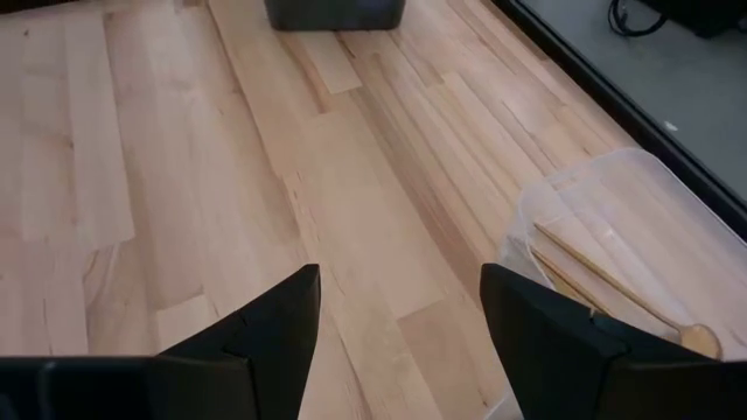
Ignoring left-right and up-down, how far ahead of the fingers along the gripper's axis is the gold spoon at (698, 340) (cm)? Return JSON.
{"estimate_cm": 15.2}
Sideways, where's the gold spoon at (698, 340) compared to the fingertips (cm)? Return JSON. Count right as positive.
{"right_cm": 25.2}
